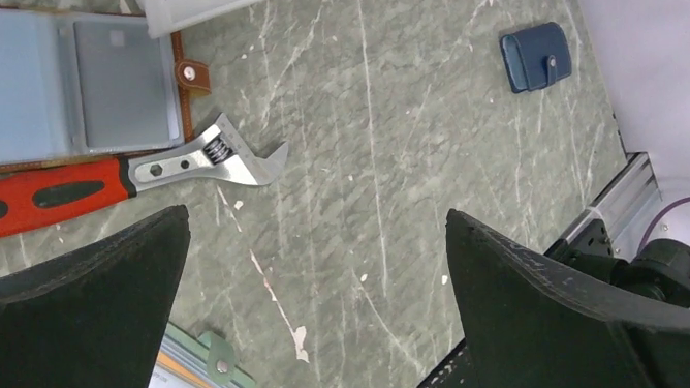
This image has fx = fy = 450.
If the gripper's fingertips can travel only 100mm, is the brown-edged holder at 41,85 out of reach?
Options: Yes | No
Yes
Need to move the gripper toward the red-handled wrench at 52,199 — which way sideways should it go?
Options: left | right
left
Measured from the brown-edged holder at 41,85, is the red-handled wrench at 52,199 up or down in the camera frame?
Options: up | down
down
